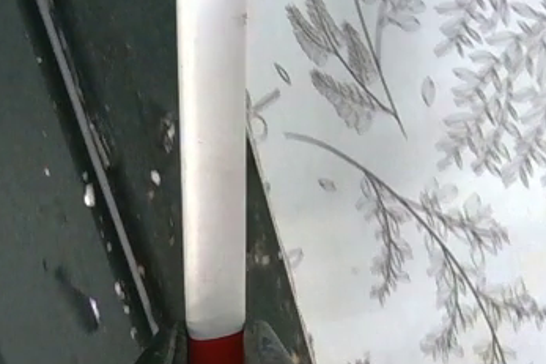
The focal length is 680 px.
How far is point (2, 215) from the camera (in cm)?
17.7
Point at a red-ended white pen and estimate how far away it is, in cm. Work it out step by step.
Pixel: (210, 104)
Edges: (182, 167), (245, 166)
Span in the image = sqrt((245 - 182)^2 + (167 - 166)^2) = 63 px
Actual span ≈ 1.2 cm
Depth = focal length * actual span / span in the image = 680 * 1.2 / 63 = 13.0 cm
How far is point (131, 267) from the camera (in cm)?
18.5
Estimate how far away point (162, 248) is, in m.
0.186
